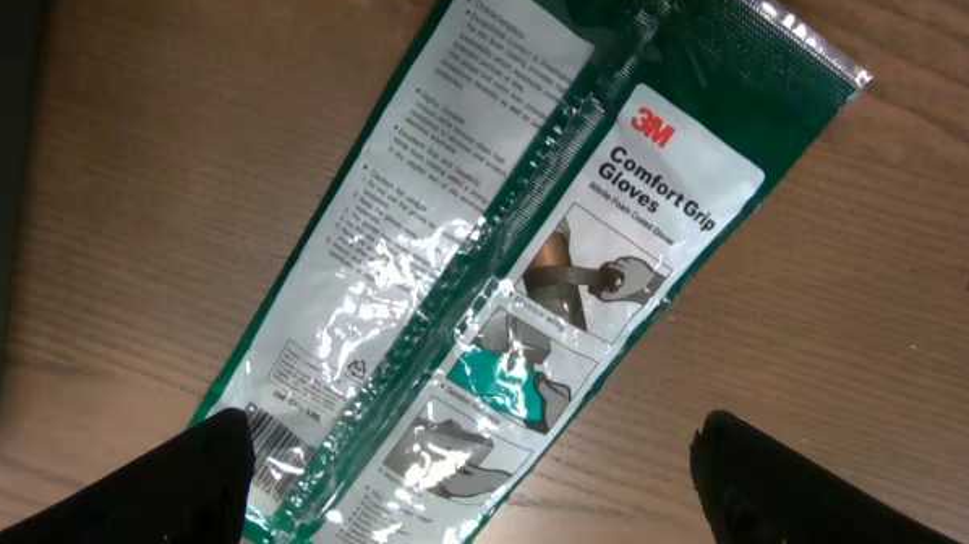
### Which side of the barcode do I nudge, left or right, so it ends up farther from the middle of the image?
right

### Calling sorted(objects, key=lambda o: o.y) on pixel coordinates with y pointing down, which is last, the package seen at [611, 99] or the barcode?
the barcode

### When adding a border on one side to centre the barcode, which side is left without a border, left or right?
right

### If the wrist camera were remounted upside down, on which side of the package would the gripper show up in its photos, right or left?
right

### Turn the image a quarter turn counterclockwise. Which of the package or the barcode would then be further left?
the package

